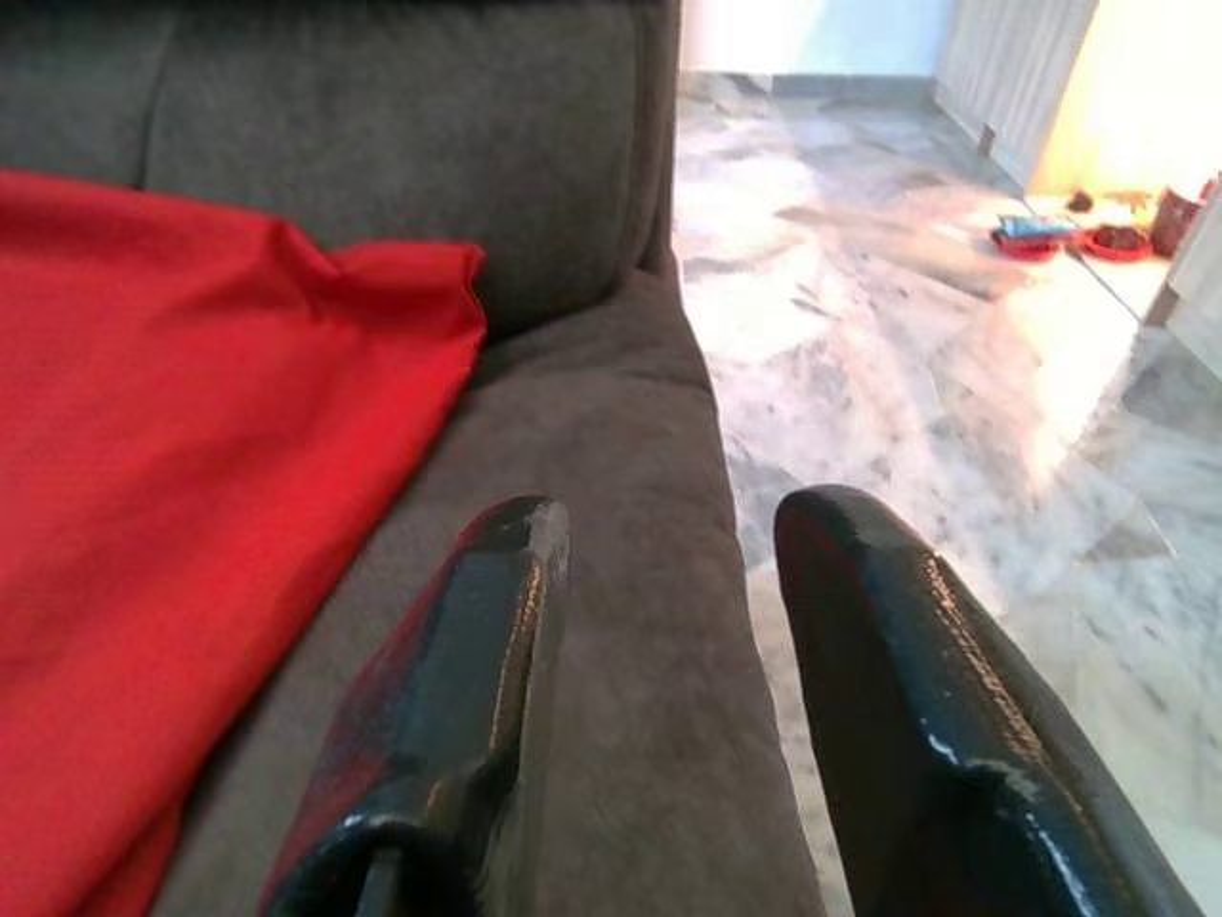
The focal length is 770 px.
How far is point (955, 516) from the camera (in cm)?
117.2
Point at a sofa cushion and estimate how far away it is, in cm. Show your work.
Pixel: (503, 125)
Edge pixels: (39, 168), (665, 168)
Apparent size = 665 - 39 = 626 px
Real size ~ 38.0 cm
Distance = focal length * real size / apparent size = 770 * 38.0 / 626 = 46.7 cm
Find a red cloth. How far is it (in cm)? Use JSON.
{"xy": [226, 392], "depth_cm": 38.0}
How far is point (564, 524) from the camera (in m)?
0.093
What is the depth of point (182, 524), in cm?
33.3
